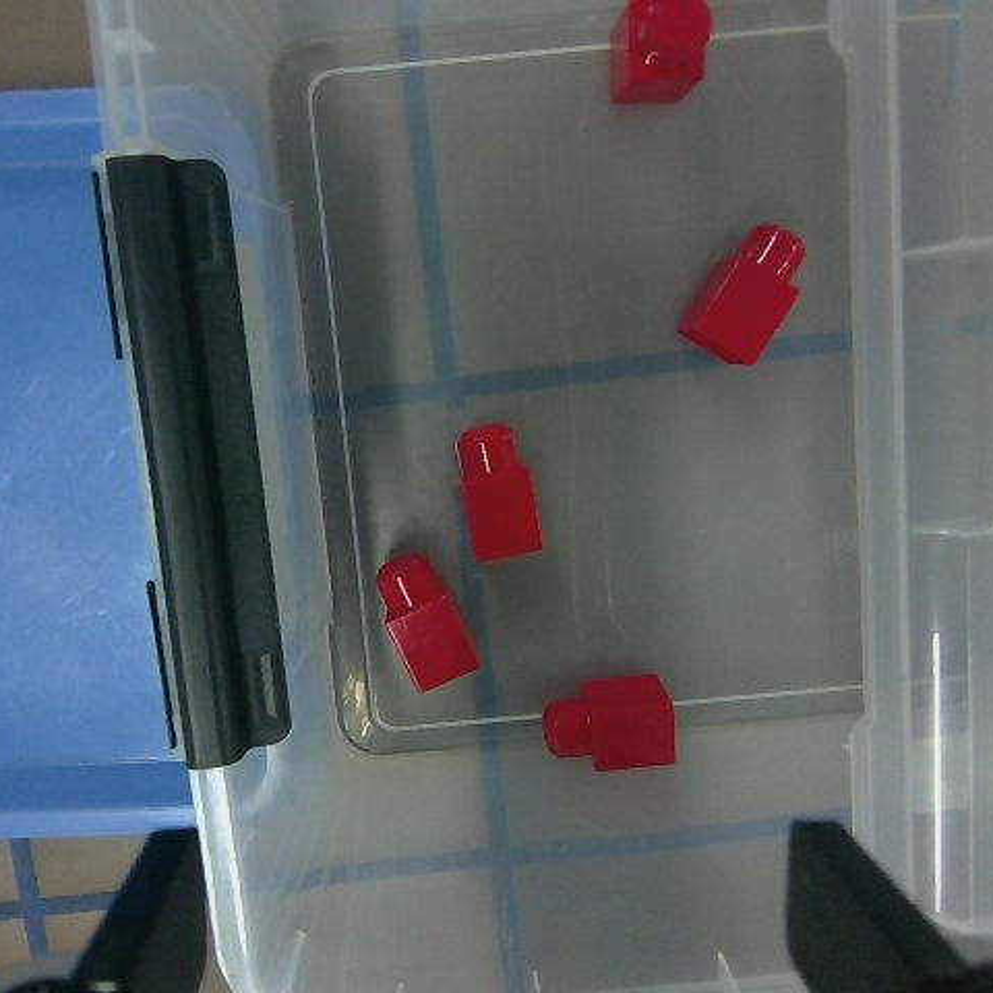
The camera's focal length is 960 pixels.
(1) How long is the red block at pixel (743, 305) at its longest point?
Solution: 5.9 centimeters.
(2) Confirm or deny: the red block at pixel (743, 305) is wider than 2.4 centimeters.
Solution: Yes.
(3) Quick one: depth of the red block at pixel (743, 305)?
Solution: 40.0 centimeters.
